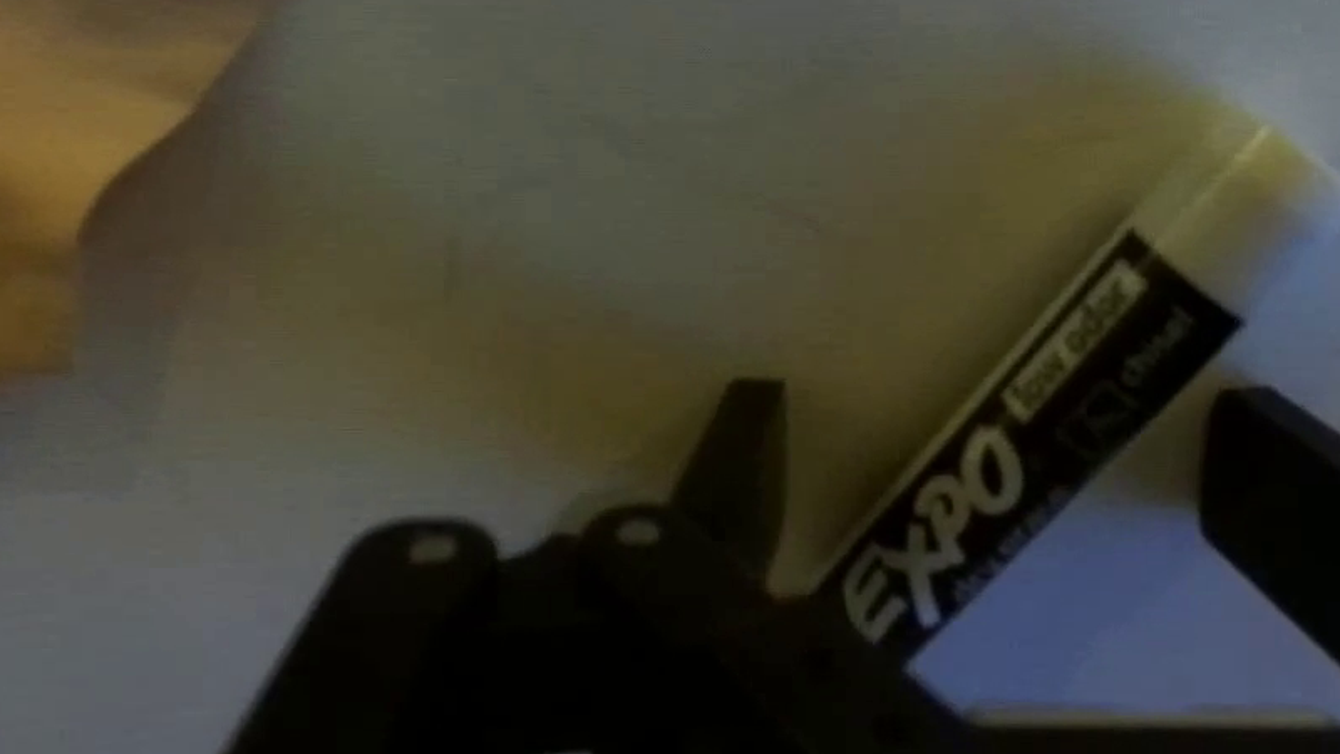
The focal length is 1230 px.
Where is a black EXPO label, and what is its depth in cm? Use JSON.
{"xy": [1134, 332], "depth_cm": 13.8}
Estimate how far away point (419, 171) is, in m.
0.148
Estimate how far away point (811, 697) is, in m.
0.090
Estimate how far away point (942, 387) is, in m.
0.158
